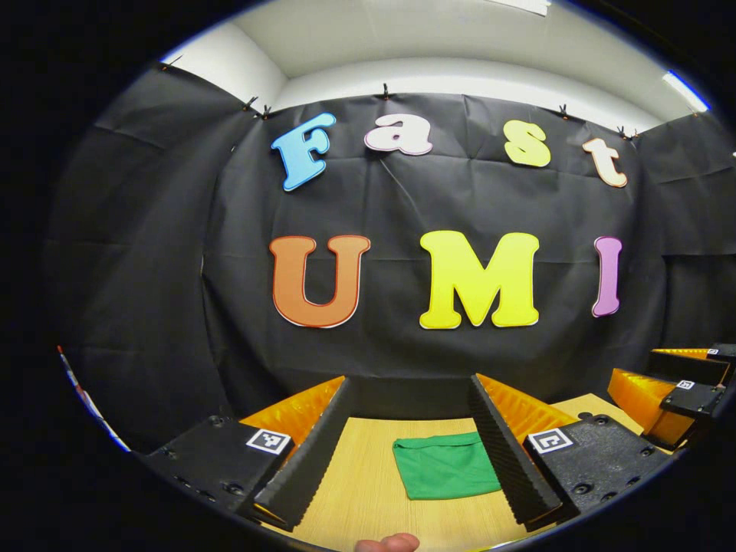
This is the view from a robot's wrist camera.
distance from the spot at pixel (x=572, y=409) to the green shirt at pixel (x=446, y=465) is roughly four hundred twenty-six millimetres
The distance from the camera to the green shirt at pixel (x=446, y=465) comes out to three hundred sixty-seven millimetres.
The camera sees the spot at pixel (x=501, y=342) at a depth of five hundred sixty-four millimetres.
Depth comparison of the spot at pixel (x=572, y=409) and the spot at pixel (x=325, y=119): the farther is the spot at pixel (x=325, y=119).
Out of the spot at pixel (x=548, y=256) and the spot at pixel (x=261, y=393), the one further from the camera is the spot at pixel (x=261, y=393).
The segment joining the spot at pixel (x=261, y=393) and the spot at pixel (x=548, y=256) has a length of one thousand seventeen millimetres.
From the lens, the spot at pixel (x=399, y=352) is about six hundred seventeen millimetres away.
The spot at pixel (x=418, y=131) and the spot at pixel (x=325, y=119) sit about three hundred forty-four millimetres from each other.
